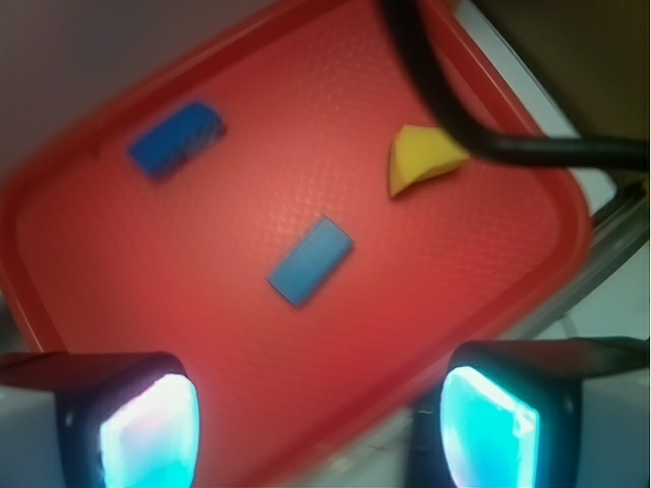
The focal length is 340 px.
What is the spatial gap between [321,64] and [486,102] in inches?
5.43

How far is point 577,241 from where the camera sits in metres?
0.243

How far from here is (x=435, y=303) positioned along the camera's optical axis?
9.85 inches

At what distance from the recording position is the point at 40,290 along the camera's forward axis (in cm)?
25.2

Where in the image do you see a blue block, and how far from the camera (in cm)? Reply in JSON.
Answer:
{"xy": [308, 261], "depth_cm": 23.5}

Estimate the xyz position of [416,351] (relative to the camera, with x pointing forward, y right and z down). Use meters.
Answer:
(0.246, 0.079, 0.076)

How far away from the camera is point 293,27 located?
274 millimetres

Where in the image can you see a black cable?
(478, 133)

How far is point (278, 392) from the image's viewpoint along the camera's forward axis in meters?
0.243

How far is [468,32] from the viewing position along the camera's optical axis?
0.917 ft

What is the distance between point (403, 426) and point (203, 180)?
238mm

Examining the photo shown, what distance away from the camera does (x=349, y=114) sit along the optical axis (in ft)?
0.872

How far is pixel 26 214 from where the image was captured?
259mm

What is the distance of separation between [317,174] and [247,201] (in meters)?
0.058

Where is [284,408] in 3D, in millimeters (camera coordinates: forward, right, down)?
(242, -18, 116)

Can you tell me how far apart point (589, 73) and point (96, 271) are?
1.354 ft
